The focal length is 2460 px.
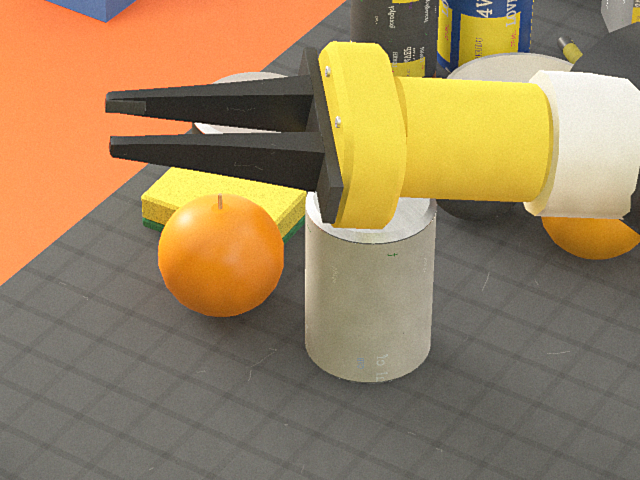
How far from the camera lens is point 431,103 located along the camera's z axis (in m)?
1.10

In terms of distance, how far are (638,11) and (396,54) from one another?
16.9cm

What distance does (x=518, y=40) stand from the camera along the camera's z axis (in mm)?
1662

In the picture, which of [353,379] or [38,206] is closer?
[353,379]

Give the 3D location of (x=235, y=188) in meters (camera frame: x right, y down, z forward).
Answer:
(-0.053, -0.032, 1.540)

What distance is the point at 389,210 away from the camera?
1.09 m

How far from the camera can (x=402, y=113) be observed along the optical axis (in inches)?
43.19

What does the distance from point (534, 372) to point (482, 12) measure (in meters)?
0.30

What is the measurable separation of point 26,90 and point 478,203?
5.663ft

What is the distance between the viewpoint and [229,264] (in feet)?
4.70

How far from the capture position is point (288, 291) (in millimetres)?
1497

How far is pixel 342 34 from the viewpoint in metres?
1.73

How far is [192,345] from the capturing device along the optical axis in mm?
1456

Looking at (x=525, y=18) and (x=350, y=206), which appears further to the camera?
(x=525, y=18)

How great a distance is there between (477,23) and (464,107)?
0.55 m

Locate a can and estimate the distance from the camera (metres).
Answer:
[370, 293], 1.383 metres

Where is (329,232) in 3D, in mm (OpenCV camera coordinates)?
(5, -4, 1369)

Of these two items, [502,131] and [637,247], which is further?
[637,247]
